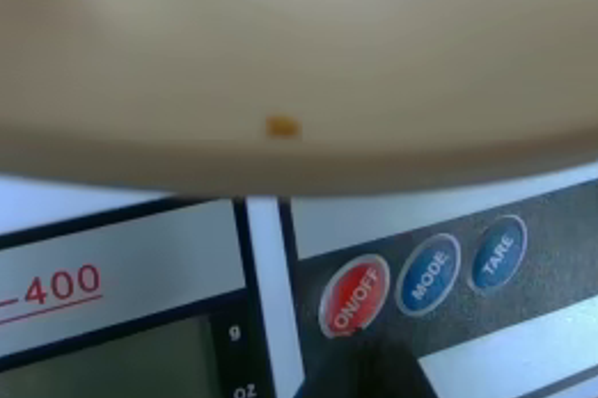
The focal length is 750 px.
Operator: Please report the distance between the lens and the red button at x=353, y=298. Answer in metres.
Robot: About 0.126 metres from the camera.
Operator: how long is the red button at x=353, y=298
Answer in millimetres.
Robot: Roughly 15 millimetres at its longest.
